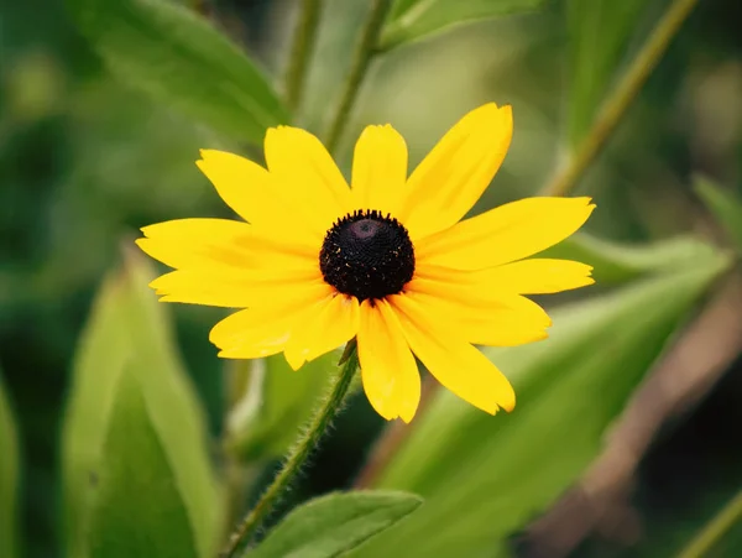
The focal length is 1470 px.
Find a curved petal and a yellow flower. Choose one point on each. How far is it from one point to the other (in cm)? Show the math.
Curved petal: pixel (221, 245), depth ≈ 23.4 cm
Yellow flower: pixel (375, 260), depth ≈ 23.3 cm
Offset across the image ≈ 2.5 cm
Depth offset = 23.4 − 23.3 = 0.1 cm
Total distance = √(offset across the image² + depth offset²) = √(2.5² + 0.1²) = 2.5 cm
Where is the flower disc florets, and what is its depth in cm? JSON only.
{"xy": [367, 255], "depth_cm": 22.9}
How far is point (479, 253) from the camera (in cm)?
23.7
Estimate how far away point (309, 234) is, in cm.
24.2
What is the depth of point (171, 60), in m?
0.293
